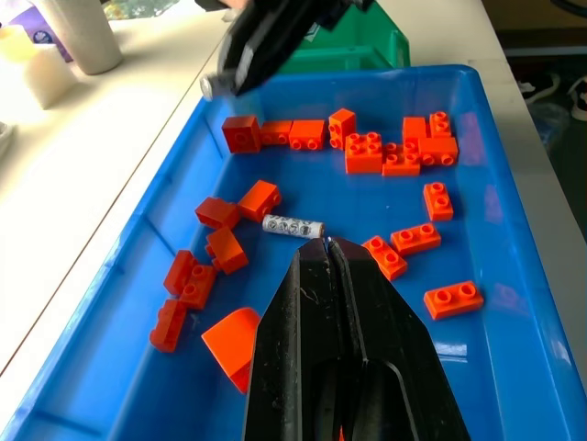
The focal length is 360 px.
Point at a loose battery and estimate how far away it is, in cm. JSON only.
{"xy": [292, 227], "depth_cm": 26.4}
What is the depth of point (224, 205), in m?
0.28
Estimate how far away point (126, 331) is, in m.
0.21
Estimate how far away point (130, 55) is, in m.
0.58
